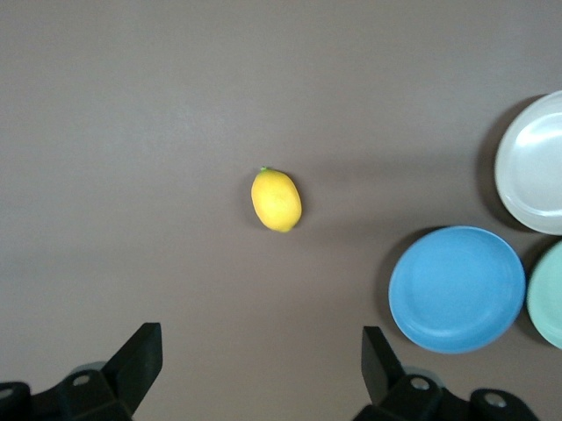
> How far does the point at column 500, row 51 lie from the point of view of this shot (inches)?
18.0 in
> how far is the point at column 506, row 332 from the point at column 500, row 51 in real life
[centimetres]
42.1 cm
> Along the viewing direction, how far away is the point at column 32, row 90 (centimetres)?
47.8 cm
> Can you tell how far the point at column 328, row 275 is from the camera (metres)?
0.524 m
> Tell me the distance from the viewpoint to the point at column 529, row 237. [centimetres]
50.5 cm
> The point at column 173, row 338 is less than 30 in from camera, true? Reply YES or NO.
YES
